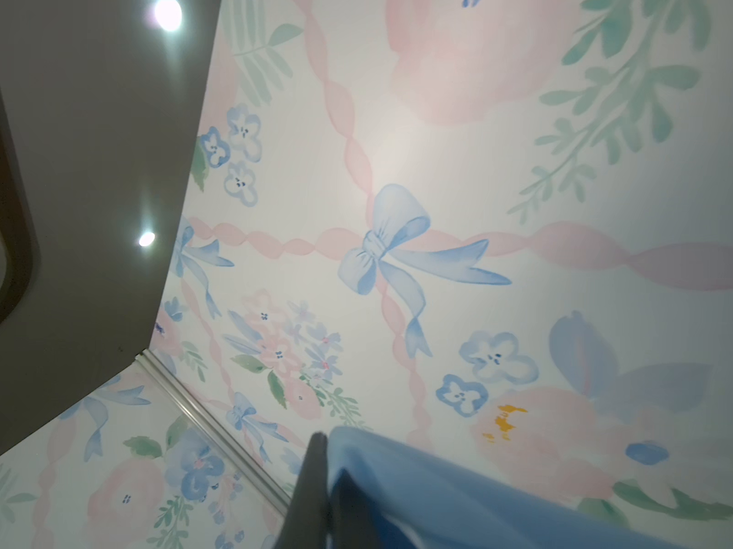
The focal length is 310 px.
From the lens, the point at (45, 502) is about 55.9 centimetres away.
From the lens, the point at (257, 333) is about 54.4 centimetres away.
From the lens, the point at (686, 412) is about 30.4 centimetres away.
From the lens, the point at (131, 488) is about 64.0 centimetres away.
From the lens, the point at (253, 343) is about 56.0 centimetres away.
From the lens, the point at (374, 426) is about 50.8 centimetres away.
